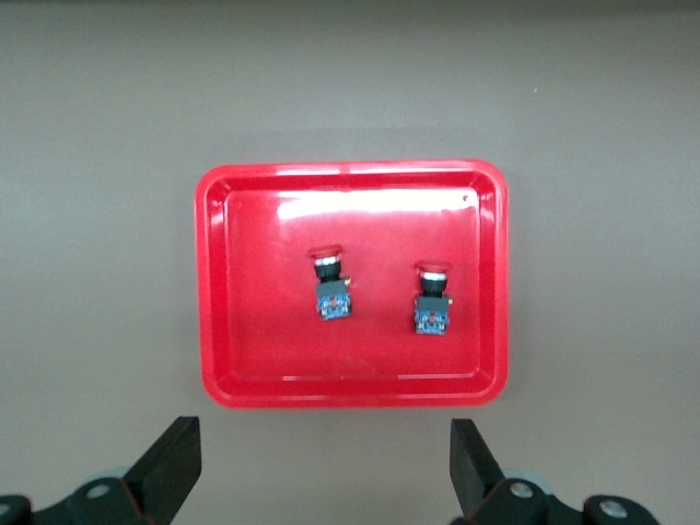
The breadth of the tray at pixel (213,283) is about 33.1 centimetres.
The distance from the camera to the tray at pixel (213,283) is 46.3 centimetres.
